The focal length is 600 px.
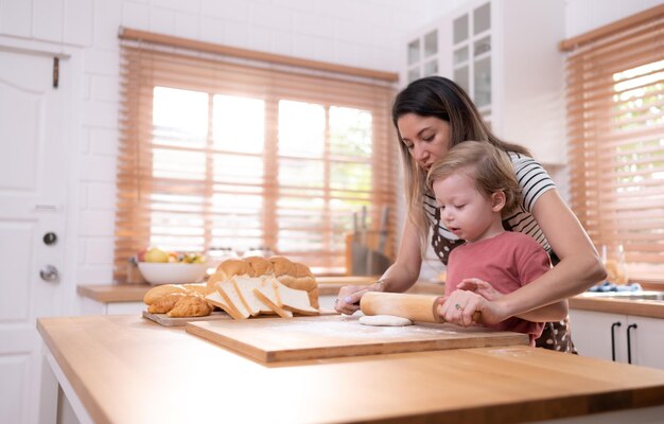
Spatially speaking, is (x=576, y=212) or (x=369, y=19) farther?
(x=369, y=19)

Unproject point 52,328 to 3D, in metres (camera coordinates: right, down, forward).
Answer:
(-0.59, 0.24, 1.26)

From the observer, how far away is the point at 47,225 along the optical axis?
296 cm

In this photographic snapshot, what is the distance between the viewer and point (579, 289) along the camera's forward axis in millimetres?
1177

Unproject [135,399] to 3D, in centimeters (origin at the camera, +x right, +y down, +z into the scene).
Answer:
(-22, 21, 66)

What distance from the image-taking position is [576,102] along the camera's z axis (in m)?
3.05

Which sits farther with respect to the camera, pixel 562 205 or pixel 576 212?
pixel 576 212

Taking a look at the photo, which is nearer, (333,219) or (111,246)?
(111,246)

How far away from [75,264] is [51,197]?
35cm

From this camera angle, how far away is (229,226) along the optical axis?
3357 mm

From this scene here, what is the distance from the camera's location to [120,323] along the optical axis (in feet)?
4.36

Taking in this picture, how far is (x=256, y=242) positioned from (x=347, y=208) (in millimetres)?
649

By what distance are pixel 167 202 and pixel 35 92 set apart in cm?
83

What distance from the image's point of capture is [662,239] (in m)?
2.56

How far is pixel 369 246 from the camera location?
11.9 ft

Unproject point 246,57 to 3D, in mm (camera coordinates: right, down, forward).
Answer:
(-490, -886, 3439)

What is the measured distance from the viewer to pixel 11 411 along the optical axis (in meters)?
2.79

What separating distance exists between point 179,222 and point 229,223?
0.28m

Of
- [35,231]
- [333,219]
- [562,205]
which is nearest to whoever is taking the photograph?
[562,205]

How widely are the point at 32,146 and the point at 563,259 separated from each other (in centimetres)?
265

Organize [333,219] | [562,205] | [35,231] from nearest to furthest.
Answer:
1. [562,205]
2. [35,231]
3. [333,219]

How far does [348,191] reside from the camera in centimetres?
374

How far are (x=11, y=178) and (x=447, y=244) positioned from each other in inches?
89.9
